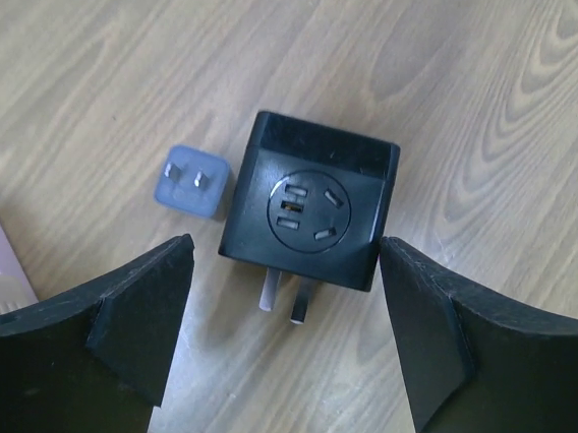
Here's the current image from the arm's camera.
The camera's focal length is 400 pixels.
If a pointer landed on the pink power strip when it was meant for the plug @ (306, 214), which direction would correct it, left or right? -> right
Suppose the pink power strip gets bumped leftward in the photo. Does that move it toward the centre? -> no
Sorting by position in the frame with the highest in the image listed first, which of the plug or the pink power strip comes first? -> the plug
Which of the pink power strip or the plug has the larger y coordinate if y increases upward in the image? -> the plug
